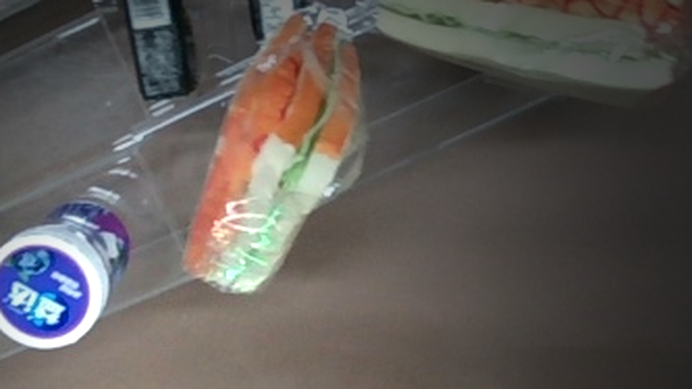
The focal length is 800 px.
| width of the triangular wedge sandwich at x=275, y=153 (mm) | 56 |
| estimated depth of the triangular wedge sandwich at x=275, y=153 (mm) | 329 |
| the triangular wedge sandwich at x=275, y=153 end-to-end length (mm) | 148 |
